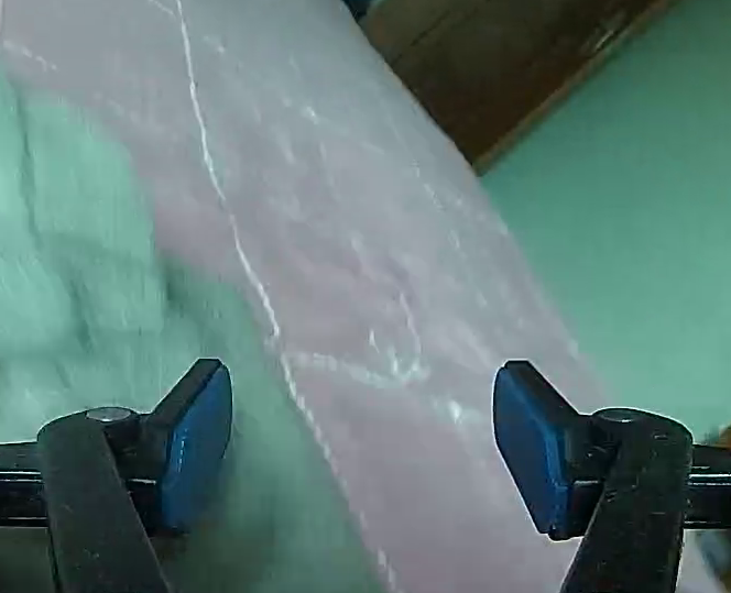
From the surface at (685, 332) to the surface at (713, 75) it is 0.8 m.
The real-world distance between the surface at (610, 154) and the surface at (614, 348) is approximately 0.6 m.
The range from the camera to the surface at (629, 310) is 2.1 m.
